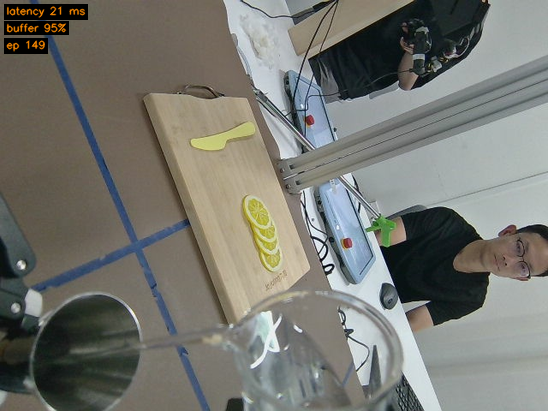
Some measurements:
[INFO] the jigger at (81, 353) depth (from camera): 18.3 cm.
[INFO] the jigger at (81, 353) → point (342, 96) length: 161.9 cm.
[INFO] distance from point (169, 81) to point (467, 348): 255.7 cm.
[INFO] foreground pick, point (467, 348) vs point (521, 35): Point (521, 35).
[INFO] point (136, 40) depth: 53.7 cm.
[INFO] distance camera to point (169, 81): 57.0 cm.
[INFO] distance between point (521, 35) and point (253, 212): 221.4 cm.
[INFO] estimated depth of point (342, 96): 166.8 cm.
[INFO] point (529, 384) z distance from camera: 203.8 cm.
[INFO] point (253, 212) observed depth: 60.6 cm.
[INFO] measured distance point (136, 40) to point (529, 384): 242.2 cm.
